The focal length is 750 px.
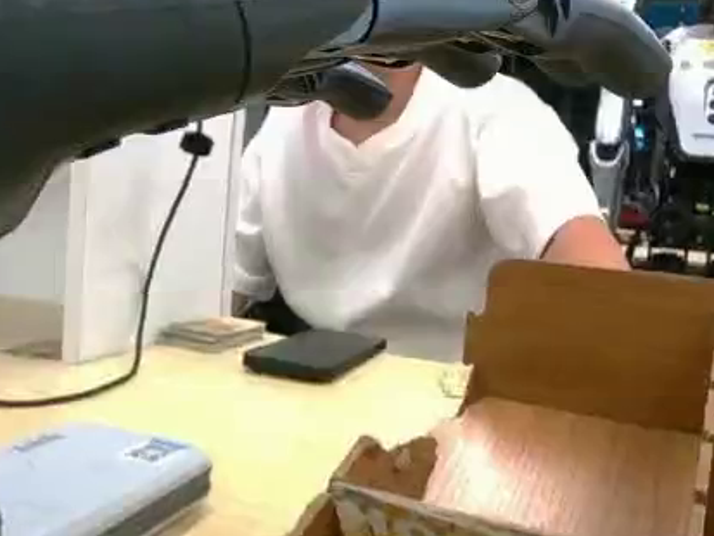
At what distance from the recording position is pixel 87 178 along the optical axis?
0.545 m

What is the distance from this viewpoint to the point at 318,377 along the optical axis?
1.780ft

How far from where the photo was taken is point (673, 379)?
26.3cm

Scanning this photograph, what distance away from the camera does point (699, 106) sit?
1.537 metres

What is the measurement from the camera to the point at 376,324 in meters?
0.848

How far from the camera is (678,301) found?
10.25 inches

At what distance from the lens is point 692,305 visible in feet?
0.847

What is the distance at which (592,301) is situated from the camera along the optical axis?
10.77 inches

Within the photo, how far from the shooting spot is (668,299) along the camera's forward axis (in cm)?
26.2
